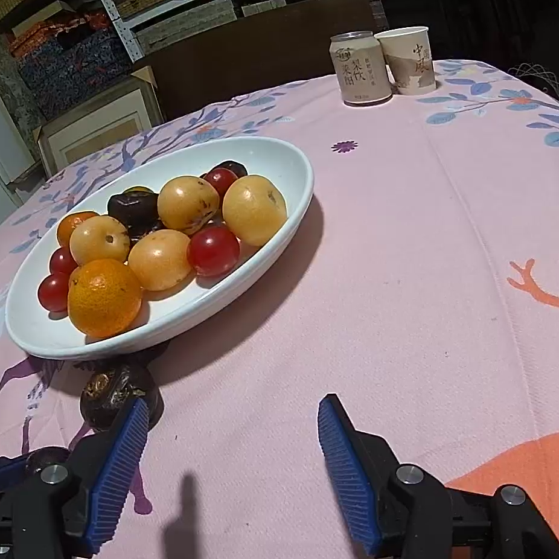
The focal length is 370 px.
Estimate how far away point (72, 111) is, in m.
1.322
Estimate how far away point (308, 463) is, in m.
0.136
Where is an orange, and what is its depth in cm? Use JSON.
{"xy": [102, 290], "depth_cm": 19.7}
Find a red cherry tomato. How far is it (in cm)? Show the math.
Location: (213, 249)
Endpoints: (189, 263), (237, 239)
Apparent size = sqrt((237 - 189)^2 + (263 - 239)^2) = 54 px
Physical size ≈ 3.2 cm
Depth = focal length * physical size / apparent size = 370 * 3.2 / 54 = 21.9 cm
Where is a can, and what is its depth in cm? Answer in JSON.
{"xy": [357, 58], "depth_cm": 34.3}
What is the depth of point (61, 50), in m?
1.222
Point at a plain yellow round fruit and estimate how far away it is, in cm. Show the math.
Location: (253, 206)
Endpoints: (231, 231), (275, 187)
Apparent size = sqrt((275 - 231)^2 + (231 - 187)^2) = 62 px
Physical size ≈ 3.7 cm
Depth = focal length * physical size / apparent size = 370 * 3.7 / 62 = 22.1 cm
